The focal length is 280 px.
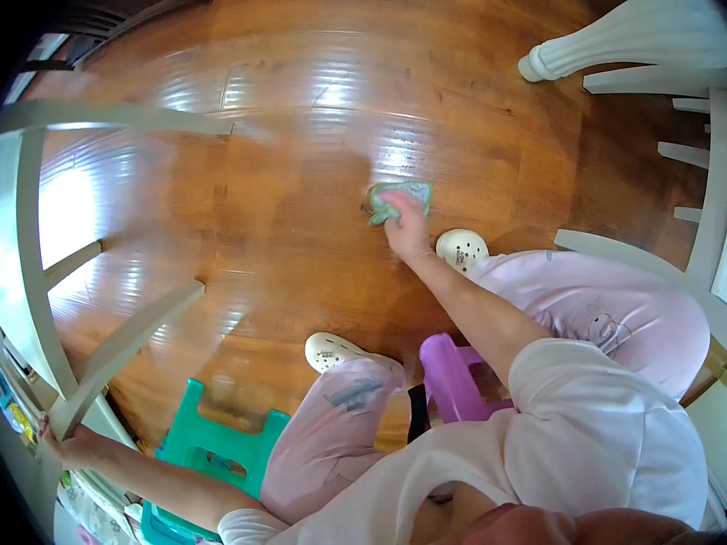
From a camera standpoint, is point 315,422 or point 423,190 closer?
point 315,422

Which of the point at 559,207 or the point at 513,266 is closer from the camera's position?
the point at 513,266

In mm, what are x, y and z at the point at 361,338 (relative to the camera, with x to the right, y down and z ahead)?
(-6, 151, 624)

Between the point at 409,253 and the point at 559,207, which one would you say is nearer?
the point at 409,253

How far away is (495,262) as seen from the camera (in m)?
0.483

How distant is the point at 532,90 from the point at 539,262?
1.238ft

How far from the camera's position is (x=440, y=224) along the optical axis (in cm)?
52.6

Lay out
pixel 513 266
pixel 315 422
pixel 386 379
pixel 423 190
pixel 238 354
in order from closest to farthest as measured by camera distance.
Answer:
pixel 315 422, pixel 513 266, pixel 423 190, pixel 386 379, pixel 238 354

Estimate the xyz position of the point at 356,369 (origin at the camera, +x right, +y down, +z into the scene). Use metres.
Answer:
(-0.018, 0.202, 0.565)

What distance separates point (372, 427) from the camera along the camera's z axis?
1.414ft

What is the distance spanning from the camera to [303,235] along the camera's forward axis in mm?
537

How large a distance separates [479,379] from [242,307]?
1.758 feet

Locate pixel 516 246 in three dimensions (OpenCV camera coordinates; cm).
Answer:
(33.1, -6.0, 54.3)

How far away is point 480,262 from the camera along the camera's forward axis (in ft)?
1.648

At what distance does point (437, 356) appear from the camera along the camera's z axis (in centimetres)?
58.6

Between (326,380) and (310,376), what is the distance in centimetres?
16.5

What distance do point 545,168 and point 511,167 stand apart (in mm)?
88

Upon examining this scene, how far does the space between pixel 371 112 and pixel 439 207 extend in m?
0.224

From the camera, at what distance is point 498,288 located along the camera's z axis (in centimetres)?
44.4

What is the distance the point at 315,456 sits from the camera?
305 mm

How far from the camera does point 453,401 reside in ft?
1.625

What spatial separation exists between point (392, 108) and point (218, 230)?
0.422 metres

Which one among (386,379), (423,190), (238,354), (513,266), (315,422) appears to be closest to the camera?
(315,422)
